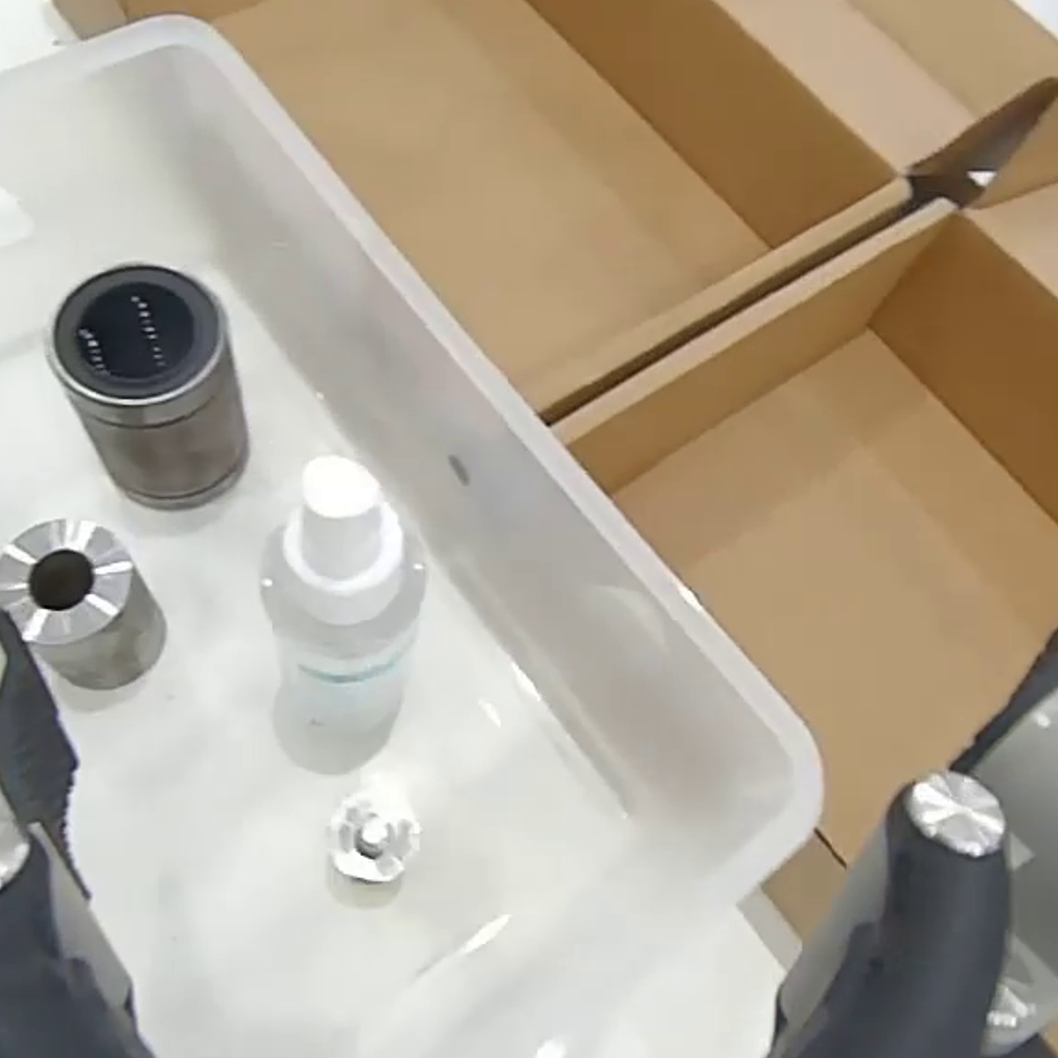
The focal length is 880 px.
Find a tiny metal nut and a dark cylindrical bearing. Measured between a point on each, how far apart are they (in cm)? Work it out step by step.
Tiny metal nut: pixel (368, 836), depth ≈ 27.0 cm
Dark cylindrical bearing: pixel (153, 391), depth ≈ 25.5 cm
Gap in the image plane ≈ 14.7 cm
Depth gap = 27.0 − 25.5 = 1.5 cm
Total distance = √(gap in the image plane² + depth gap²) = √(14.7² + 1.5²) = 14.8 cm
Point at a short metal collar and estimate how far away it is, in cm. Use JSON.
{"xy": [76, 591], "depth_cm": 25.7}
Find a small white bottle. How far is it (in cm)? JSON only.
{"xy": [337, 621], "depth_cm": 20.1}
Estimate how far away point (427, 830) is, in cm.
28.3
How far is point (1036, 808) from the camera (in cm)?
8.4
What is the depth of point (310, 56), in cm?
40.2
